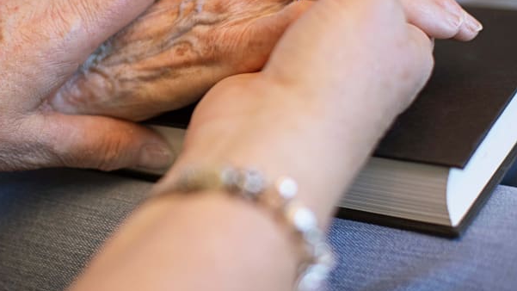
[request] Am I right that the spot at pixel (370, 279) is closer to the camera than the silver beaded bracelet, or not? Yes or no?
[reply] No.
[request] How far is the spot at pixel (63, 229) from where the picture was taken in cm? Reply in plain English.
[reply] The depth of the spot at pixel (63, 229) is 49.6 centimeters.
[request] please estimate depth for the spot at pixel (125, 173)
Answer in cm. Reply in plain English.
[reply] Judging by eye, the spot at pixel (125, 173) is 51.7 centimeters from the camera.
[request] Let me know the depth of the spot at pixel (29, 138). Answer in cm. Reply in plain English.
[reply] The spot at pixel (29, 138) sits 49.1 centimeters from the camera.
